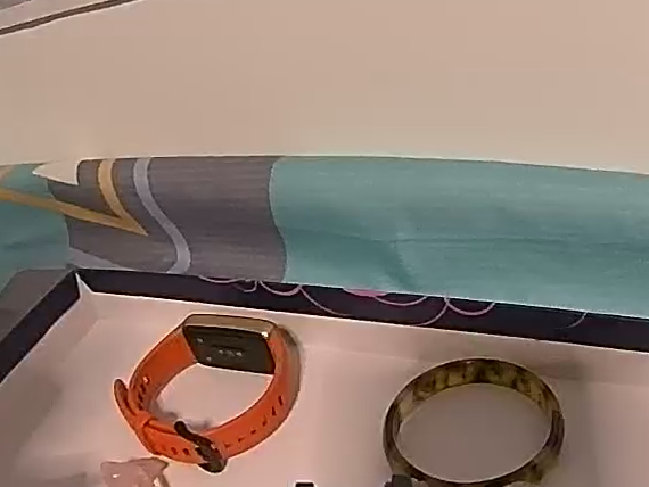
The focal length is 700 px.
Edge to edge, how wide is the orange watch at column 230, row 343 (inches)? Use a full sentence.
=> A gripper closing on the orange watch at column 230, row 343 needs an opening of about 2.7 inches.
